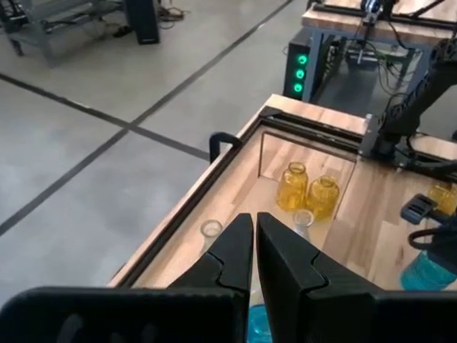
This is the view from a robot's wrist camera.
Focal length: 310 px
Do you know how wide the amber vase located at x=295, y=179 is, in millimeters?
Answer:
57 mm
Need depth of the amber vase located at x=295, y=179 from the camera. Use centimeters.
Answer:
62.4 cm
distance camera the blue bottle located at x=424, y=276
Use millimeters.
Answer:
520 mm
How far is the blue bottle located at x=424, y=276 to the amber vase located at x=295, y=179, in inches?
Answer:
10.9 in
